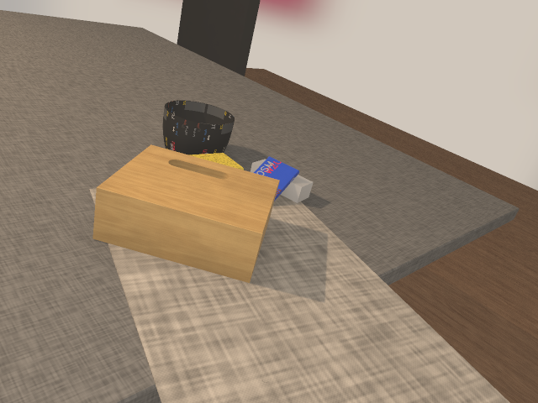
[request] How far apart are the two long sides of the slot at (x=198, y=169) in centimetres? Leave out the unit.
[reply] 2
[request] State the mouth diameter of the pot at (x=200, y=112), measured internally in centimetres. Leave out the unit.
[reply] 11
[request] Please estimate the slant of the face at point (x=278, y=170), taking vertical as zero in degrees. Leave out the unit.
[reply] 58
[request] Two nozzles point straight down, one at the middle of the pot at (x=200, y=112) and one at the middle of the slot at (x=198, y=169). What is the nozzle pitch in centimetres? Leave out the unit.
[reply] 22
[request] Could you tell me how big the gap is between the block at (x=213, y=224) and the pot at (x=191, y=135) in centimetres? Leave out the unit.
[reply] 12
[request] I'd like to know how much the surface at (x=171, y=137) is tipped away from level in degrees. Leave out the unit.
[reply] 82
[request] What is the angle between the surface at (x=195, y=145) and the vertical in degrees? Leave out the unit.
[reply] 9
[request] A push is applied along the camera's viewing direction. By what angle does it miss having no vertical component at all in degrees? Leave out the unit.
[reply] 26
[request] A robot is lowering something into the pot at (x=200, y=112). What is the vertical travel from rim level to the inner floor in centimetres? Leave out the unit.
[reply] 6
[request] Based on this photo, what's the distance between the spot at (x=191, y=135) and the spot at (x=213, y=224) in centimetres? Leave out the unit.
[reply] 29
